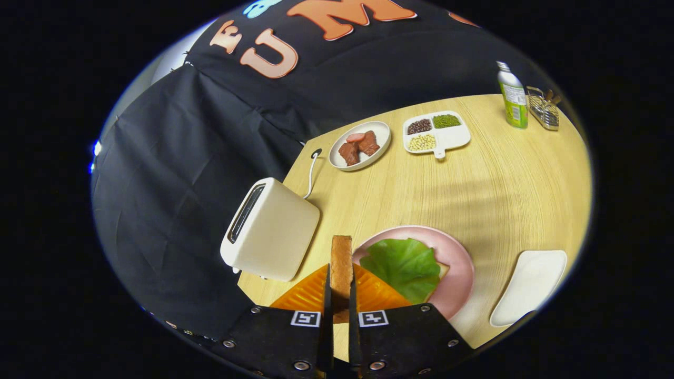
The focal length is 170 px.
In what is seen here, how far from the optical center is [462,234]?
0.676 feet

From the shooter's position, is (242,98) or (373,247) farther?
(242,98)

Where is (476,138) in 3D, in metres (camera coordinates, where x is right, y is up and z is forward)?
(0.288, 0.144, 0.268)

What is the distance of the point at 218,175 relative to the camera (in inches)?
31.06

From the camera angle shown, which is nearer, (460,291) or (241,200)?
(460,291)

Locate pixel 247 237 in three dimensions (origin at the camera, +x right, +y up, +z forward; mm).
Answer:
(-167, -81, 262)

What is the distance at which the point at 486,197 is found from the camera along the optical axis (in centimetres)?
20.8

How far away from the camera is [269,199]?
0.30m

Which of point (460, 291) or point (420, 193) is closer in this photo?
point (460, 291)

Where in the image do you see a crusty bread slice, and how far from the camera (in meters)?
(341, 266), 0.119 meters

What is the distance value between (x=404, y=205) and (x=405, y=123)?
0.911ft

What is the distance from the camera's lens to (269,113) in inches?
34.58

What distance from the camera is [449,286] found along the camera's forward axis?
16.3 centimetres

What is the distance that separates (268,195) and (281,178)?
80.9 centimetres

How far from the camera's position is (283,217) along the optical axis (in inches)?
12.70

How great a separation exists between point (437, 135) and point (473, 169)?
0.13 meters

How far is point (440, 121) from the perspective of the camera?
34.0 cm

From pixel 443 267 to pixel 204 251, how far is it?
1.05 meters

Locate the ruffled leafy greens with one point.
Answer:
(404, 266)
